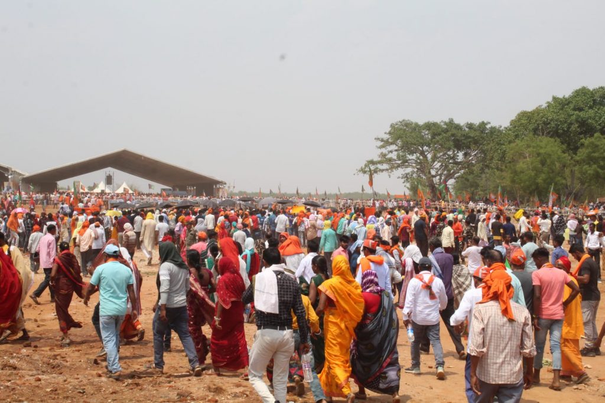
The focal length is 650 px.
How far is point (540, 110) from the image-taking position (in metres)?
46.3

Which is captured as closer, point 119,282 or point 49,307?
point 119,282

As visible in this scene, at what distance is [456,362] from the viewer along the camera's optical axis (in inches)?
320

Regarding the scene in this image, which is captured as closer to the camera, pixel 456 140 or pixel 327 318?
pixel 327 318

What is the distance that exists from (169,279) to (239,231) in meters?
8.92

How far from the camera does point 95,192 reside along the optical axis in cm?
6575

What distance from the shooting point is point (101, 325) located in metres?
6.91

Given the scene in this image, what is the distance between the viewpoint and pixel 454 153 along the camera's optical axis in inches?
2094

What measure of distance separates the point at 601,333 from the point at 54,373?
6.50 m

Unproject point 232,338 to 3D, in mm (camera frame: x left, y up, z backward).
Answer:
(759, -1486, -7031)

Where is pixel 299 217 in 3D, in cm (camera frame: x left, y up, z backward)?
(10, -57, -2319)

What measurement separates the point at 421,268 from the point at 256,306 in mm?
2435

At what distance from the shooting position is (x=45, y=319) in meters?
10.8

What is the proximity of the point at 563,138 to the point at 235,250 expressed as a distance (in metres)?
42.4

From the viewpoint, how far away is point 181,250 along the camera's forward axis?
18812mm

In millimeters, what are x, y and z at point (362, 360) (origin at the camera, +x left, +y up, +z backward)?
(-573, -1524, -6195)

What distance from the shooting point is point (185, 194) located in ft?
185

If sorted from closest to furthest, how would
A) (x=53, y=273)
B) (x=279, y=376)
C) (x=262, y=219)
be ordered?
(x=279, y=376) < (x=53, y=273) < (x=262, y=219)

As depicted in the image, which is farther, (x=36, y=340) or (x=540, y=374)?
(x=36, y=340)

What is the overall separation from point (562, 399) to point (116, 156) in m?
49.9

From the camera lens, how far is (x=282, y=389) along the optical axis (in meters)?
5.62

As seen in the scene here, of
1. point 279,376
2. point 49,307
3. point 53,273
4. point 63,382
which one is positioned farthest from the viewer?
point 49,307

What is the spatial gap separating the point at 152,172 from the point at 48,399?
2185 inches
